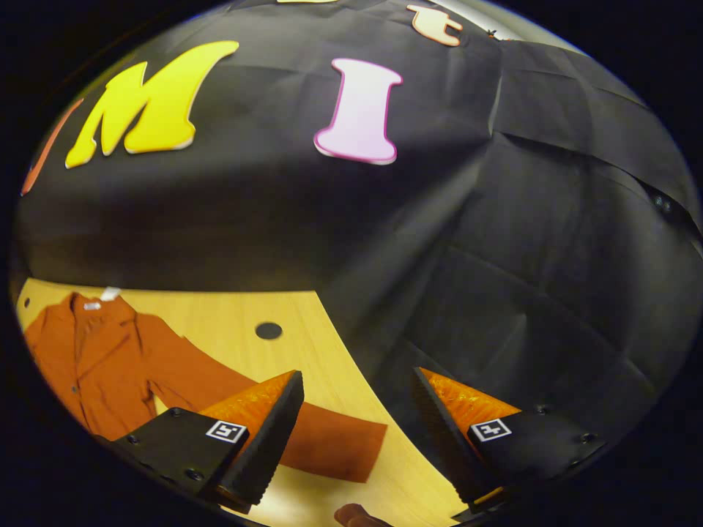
[INFO] the surface at 285,302 distance to camera (mm): 543
[INFO] closer to camera (the surface at 304,338 vs the surface at 277,363): surface at 277,363
[INFO] which farther the surface at 260,141 vs the surface at 381,168: surface at 381,168
[INFO] depth order the surface at 558,239 vs the surface at 387,313 - farther: surface at 387,313
